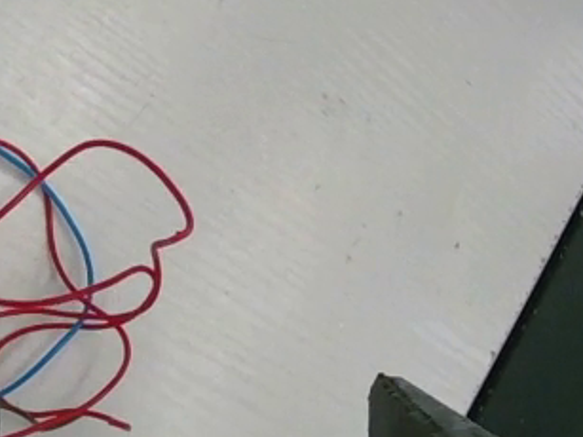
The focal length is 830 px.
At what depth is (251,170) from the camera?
29.6 cm

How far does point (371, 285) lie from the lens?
1.038 ft

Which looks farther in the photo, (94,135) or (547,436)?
(547,436)

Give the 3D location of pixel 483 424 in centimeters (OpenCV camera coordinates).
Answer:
(7.7, 8.4, 34.0)

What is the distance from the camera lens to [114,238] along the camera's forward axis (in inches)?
10.71

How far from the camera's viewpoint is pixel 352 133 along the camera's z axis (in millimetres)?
315

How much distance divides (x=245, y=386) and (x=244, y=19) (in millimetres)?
129

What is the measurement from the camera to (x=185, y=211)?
284mm

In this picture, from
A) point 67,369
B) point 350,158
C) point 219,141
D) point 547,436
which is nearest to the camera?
point 67,369

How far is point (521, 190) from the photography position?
1.149 ft

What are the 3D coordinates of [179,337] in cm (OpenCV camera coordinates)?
(-3.9, 4.1, 28.1)

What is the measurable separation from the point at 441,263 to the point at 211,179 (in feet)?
0.331

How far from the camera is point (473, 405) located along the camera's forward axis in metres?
0.342

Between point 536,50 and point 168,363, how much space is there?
0.198m

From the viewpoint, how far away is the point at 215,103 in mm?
290

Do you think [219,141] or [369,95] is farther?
[369,95]

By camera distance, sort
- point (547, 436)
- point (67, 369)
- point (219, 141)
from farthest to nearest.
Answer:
point (547, 436) > point (219, 141) > point (67, 369)

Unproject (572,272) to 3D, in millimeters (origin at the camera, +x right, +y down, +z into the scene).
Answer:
(117, 24, 363)

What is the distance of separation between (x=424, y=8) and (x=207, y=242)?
0.413ft

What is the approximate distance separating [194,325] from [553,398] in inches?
6.52

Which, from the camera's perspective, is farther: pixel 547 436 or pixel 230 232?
pixel 547 436

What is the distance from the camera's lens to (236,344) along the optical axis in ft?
0.954

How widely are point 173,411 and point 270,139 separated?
0.102 m
